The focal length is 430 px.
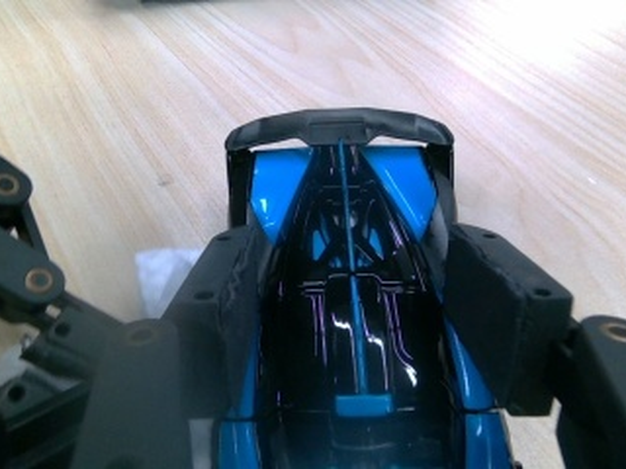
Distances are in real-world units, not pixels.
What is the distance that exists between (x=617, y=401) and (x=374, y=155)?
9.0cm

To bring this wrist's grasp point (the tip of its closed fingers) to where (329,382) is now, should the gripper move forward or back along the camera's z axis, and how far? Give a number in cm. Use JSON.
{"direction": "back", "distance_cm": 2.5}

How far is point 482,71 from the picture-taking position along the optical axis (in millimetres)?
194

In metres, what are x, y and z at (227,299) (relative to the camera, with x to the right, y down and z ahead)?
(-0.013, 0.010, 0.064)

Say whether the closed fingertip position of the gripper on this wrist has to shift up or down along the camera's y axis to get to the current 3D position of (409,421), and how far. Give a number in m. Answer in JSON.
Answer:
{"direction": "down", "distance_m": 0.031}

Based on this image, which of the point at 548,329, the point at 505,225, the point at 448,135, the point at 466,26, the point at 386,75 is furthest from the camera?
the point at 466,26

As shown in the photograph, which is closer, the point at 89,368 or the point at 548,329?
the point at 548,329

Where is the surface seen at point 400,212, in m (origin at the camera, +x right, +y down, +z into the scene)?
(0.024, -0.006, 0.115)

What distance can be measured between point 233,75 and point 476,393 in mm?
166

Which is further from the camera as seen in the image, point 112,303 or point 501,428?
point 112,303

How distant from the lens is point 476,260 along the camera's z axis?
0.079m

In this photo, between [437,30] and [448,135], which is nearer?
[448,135]

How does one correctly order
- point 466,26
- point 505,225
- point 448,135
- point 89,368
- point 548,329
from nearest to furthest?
point 548,329 < point 89,368 < point 448,135 < point 505,225 < point 466,26

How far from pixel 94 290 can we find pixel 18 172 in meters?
0.053

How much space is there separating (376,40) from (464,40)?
0.043m

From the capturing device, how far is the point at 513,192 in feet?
0.509

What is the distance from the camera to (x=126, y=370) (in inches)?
1.91

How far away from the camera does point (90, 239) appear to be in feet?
0.484

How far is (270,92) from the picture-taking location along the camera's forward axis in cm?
18.8

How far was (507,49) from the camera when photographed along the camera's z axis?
8.00 inches

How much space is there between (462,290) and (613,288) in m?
0.083

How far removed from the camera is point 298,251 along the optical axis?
0.353ft

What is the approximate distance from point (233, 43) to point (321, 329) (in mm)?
168

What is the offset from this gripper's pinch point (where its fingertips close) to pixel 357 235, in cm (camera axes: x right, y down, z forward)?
(0.2, -0.6, -0.4)

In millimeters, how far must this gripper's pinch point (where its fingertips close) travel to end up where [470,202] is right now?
65

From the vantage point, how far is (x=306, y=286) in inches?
3.82

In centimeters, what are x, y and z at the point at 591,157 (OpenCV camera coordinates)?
(10.9, -3.0, 16.4)
